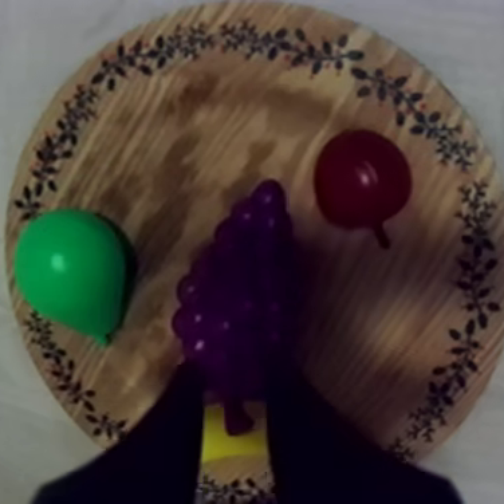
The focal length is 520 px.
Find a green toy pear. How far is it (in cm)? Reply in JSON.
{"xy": [71, 271], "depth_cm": 27.6}
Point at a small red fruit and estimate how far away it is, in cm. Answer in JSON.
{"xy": [362, 178], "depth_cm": 23.6}
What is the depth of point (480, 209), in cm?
25.6
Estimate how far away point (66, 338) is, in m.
0.348
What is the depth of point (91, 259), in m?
0.281
